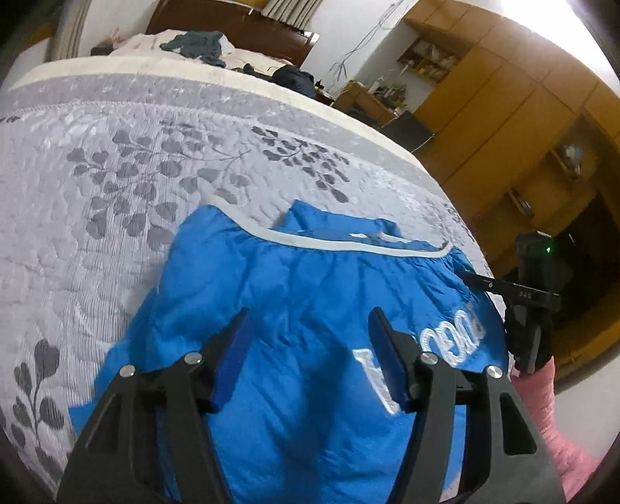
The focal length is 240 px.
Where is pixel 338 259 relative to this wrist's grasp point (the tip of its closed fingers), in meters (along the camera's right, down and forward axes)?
(0.019, -0.032, 0.037)

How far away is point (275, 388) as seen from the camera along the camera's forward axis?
101 mm

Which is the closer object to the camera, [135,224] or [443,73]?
[135,224]

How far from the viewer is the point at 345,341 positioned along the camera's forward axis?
0.127 metres

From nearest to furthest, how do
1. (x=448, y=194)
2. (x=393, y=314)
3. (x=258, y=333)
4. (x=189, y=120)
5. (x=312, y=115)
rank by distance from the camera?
(x=258, y=333)
(x=393, y=314)
(x=189, y=120)
(x=312, y=115)
(x=448, y=194)

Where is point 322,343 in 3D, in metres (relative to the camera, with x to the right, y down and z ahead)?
(0.006, 0.047, 0.123)

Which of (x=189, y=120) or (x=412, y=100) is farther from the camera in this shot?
(x=412, y=100)

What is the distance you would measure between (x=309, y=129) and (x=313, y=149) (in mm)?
68

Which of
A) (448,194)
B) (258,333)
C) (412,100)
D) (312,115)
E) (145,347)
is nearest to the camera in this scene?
(145,347)

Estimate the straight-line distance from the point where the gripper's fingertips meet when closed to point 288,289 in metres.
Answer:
0.021

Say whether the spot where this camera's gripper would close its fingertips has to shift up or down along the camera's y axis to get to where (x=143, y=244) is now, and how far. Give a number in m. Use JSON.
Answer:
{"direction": "up", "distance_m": 0.042}

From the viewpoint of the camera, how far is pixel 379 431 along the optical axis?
3.95 inches

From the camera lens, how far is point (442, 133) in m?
1.382

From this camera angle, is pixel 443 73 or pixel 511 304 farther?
pixel 443 73

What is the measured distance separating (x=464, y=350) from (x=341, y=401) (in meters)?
0.147

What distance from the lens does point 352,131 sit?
492 mm

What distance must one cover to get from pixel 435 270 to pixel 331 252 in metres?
0.138

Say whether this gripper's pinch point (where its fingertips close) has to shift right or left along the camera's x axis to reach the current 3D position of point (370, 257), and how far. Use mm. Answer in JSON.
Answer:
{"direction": "right", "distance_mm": 47}

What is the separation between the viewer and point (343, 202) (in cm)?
29.1

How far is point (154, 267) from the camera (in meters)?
0.129

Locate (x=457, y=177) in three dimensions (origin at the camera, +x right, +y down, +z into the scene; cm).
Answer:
(97.0, -52.0, 131.4)

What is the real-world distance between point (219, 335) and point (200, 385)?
0.025 m

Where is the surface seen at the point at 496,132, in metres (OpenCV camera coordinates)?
(1.193, -0.794, 1.044)

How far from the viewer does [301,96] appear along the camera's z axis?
506 mm

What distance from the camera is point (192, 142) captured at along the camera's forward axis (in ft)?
0.682

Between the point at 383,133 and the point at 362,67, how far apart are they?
109.5 centimetres

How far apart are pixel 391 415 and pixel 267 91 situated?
53.5cm
